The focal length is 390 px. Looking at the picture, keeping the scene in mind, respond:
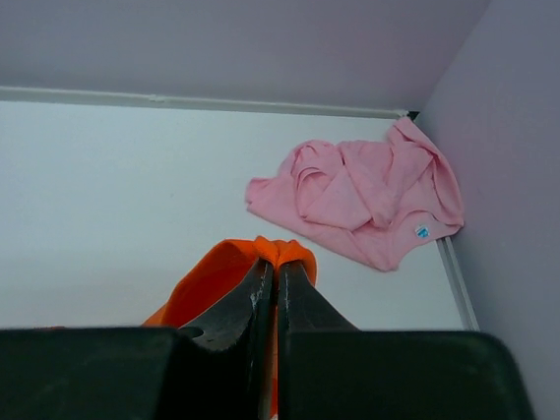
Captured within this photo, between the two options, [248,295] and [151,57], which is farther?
[151,57]

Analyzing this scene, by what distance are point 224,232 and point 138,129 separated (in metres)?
0.25

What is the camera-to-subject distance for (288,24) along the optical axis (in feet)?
2.07

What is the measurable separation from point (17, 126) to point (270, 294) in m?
0.72

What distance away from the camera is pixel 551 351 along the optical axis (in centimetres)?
50.8

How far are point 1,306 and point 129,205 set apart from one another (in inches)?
8.27

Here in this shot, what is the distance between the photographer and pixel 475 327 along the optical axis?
2.025 feet

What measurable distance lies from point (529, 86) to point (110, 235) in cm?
64.8

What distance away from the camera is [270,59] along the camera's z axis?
69.0 cm

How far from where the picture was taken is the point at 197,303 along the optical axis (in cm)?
17.7

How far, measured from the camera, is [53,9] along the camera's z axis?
58.2 centimetres

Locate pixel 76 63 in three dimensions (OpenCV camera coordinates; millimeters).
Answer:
(-346, -249, 666)

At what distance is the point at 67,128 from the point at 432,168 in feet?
2.18

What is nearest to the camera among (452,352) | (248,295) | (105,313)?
(452,352)

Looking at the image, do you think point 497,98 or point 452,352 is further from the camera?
point 497,98

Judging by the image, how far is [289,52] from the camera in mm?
680

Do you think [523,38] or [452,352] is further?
[523,38]

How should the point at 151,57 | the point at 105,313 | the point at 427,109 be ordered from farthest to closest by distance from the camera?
the point at 427,109
the point at 151,57
the point at 105,313

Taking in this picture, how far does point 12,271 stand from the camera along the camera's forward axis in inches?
21.13

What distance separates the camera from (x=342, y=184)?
0.66m

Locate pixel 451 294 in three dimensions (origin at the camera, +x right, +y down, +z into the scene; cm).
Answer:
(28.0, 13.9, 62.5)

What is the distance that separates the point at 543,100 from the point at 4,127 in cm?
82.8

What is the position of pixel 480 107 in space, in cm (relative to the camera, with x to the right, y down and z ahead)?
(34.0, -17.3, 64.3)
